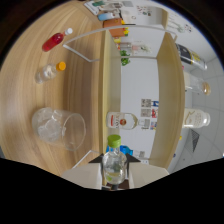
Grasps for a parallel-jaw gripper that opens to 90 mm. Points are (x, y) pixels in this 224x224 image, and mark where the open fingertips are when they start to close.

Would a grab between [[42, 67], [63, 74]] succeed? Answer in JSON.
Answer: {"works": true}

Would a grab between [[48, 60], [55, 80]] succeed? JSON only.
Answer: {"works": true}

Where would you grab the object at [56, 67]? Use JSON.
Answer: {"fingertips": [[51, 61], [55, 78]]}

